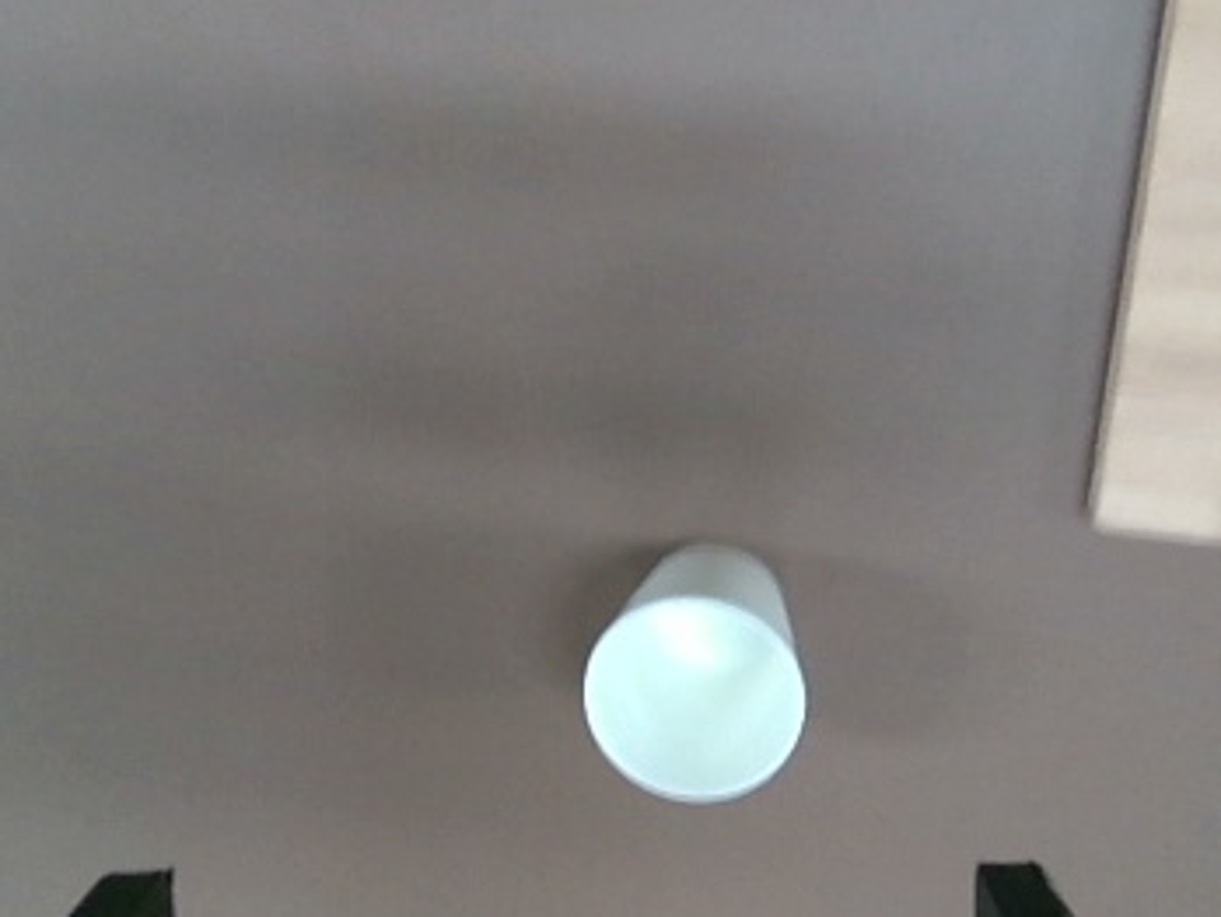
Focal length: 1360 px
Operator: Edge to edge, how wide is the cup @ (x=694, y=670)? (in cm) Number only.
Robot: 7.3
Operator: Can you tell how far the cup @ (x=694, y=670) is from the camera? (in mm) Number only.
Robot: 476
